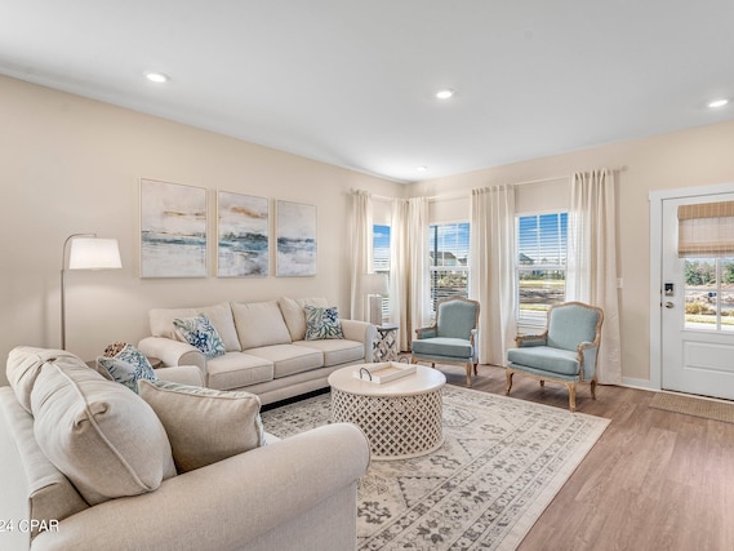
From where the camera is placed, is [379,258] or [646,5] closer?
[646,5]

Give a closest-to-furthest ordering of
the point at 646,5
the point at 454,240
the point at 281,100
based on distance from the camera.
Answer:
the point at 646,5, the point at 281,100, the point at 454,240

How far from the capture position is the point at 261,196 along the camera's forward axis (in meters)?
4.51

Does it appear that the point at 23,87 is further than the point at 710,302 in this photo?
No

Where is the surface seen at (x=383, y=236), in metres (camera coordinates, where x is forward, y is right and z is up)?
(6.13, 0.28, 0.61)

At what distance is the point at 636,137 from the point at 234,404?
15.9 feet

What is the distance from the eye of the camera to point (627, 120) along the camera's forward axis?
12.2 feet

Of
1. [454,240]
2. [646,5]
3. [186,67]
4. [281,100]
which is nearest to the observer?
[646,5]

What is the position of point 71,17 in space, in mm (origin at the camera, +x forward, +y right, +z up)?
(2292, -1702, 1491)

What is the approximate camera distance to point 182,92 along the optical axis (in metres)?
3.22

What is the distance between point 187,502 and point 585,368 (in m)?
3.74

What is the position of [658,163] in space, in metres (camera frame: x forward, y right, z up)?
(4.05, 3.13, 1.21)

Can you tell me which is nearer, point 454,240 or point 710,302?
point 710,302

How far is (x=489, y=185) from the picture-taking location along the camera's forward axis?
5.38m

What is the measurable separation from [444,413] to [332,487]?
243 centimetres

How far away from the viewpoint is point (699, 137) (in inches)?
151

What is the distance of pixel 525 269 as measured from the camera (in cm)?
511

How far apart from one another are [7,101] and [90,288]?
1.49m

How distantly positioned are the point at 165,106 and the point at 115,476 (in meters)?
3.43

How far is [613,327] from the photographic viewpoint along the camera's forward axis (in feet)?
14.0

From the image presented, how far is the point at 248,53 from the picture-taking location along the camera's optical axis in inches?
104

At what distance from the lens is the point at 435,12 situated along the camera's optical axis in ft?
7.12

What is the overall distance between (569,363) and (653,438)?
0.83 metres
